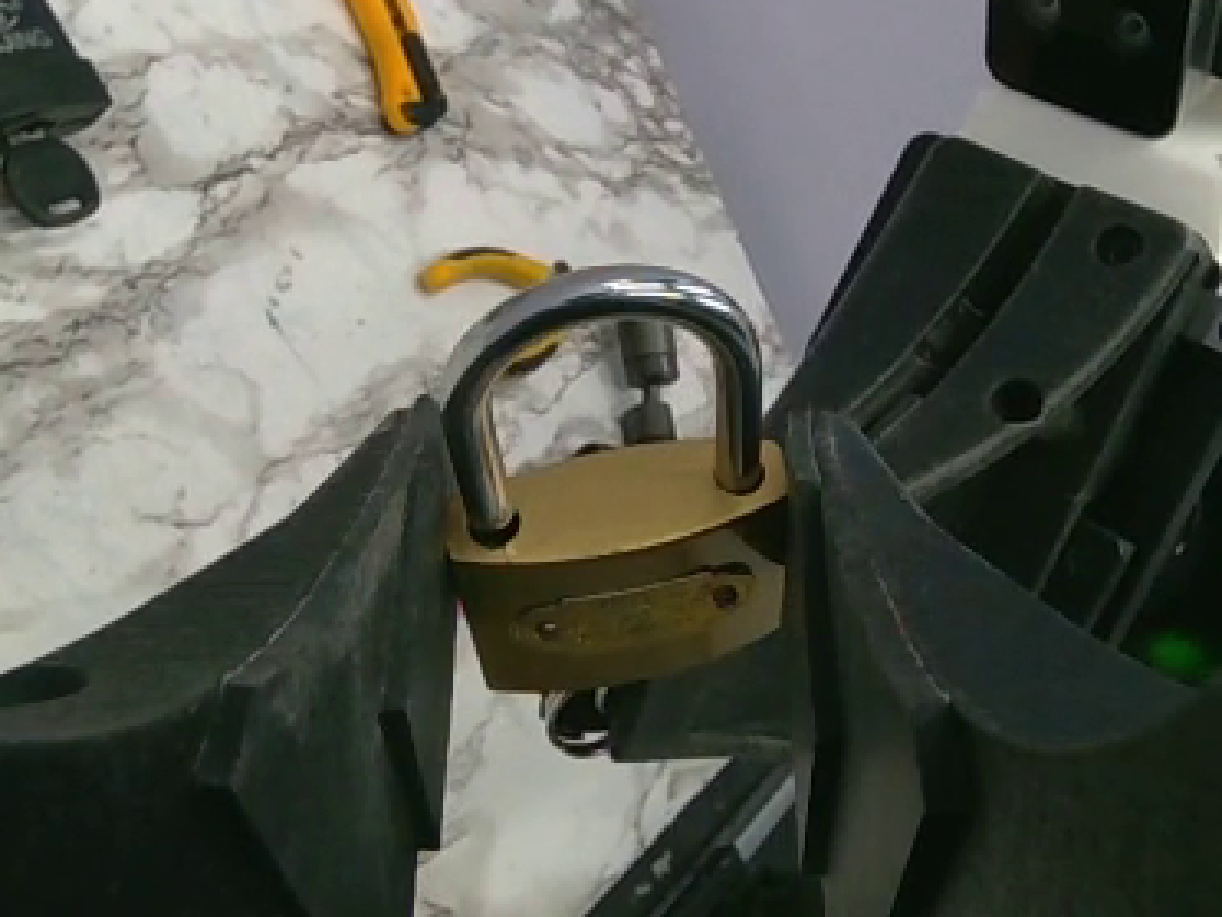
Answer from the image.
Dragging the black-headed key at (47, 179) to the left in the image: toward the centre or away from the centre?
away from the centre

Taking min over x of the image's centre point and the black-headed key at (47, 179), which would be picked, the object or the centre?
the object

